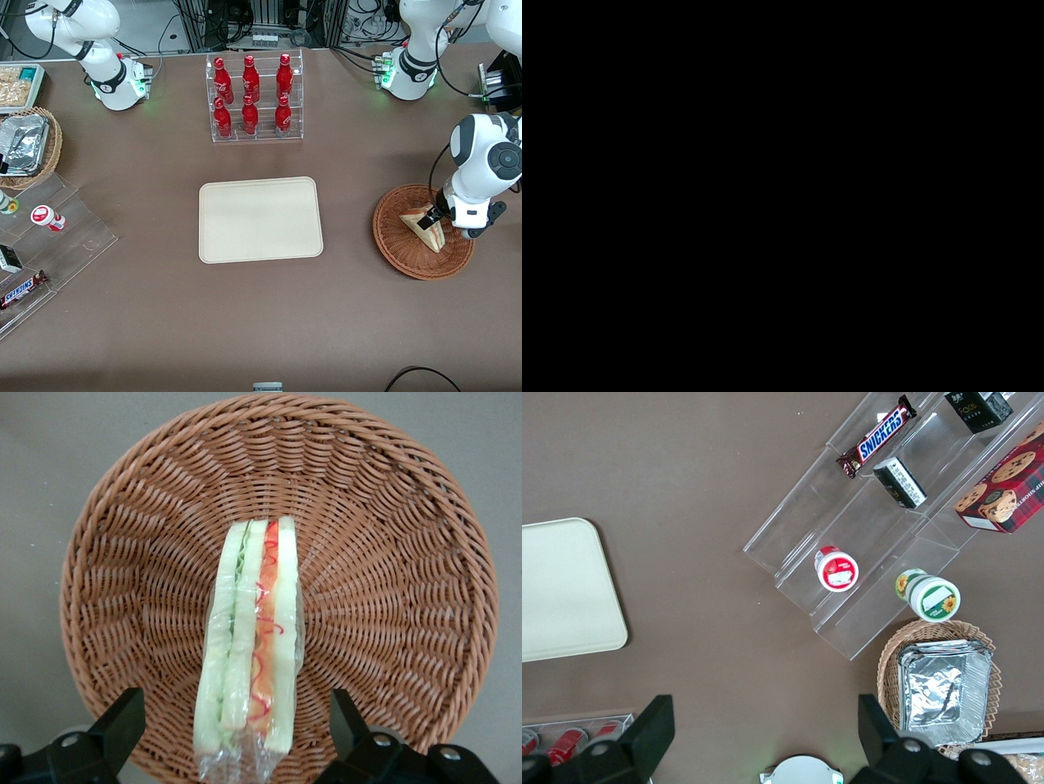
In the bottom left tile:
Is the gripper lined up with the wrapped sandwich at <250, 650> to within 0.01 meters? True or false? False.
